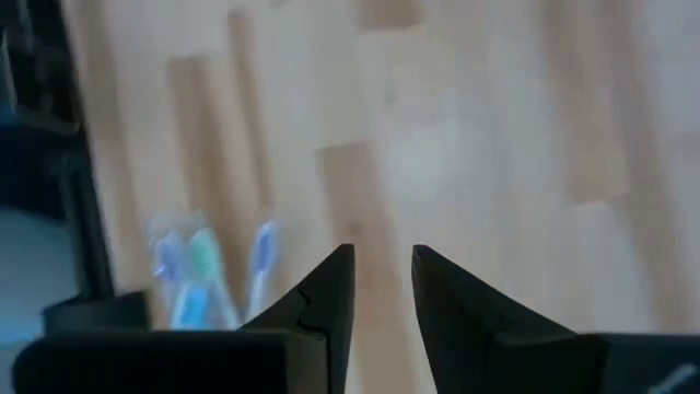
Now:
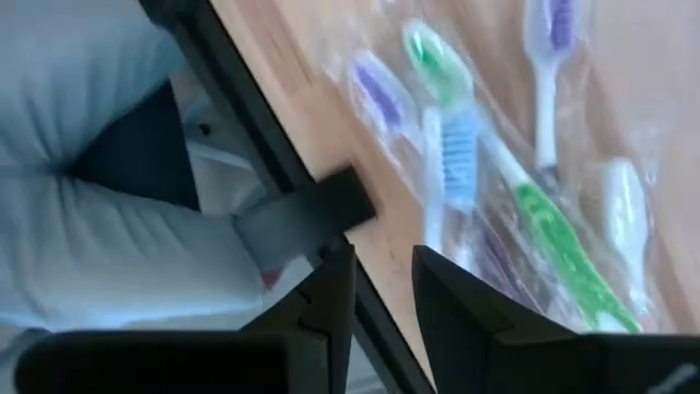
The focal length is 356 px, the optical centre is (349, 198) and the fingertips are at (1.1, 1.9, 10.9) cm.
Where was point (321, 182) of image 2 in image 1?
[119, 298]
